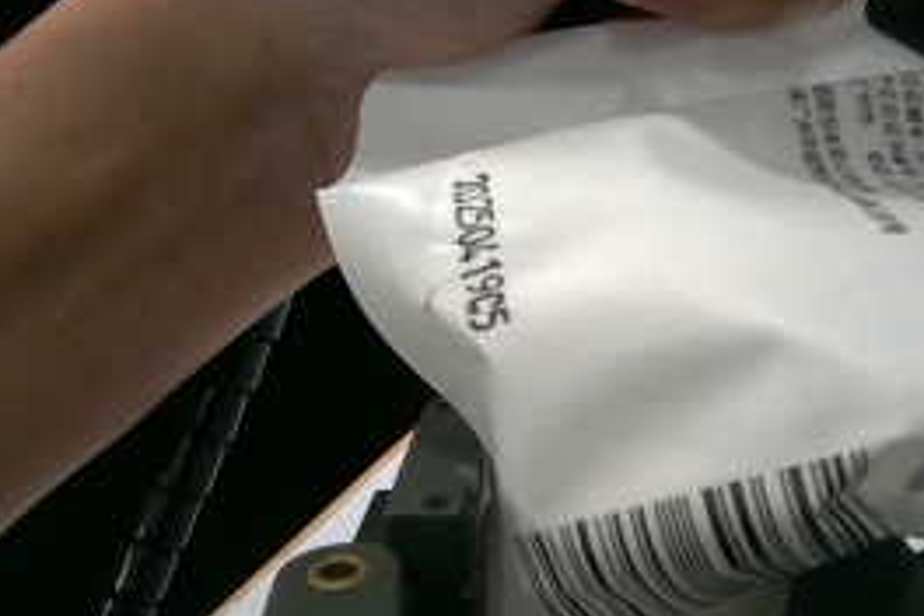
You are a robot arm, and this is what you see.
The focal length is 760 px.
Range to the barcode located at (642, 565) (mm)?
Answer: About 74 millimeters.
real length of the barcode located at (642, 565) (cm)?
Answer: About 3.3 centimeters.
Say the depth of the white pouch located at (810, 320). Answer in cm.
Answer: About 7.2 centimeters.
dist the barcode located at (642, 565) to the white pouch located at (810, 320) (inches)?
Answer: About 1.1 inches.
